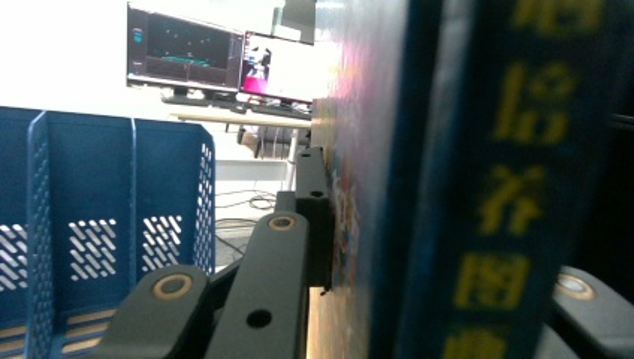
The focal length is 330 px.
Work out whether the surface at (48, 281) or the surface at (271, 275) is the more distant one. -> the surface at (48, 281)
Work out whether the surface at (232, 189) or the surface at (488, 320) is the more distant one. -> the surface at (232, 189)
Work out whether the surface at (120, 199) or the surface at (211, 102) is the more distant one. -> the surface at (211, 102)
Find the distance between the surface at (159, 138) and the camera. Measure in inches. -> 16.3 inches
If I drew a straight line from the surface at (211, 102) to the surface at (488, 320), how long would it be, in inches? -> 75.3 inches
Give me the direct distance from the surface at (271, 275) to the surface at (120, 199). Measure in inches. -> 16.8 inches
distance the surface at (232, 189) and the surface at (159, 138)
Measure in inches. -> 86.3 inches
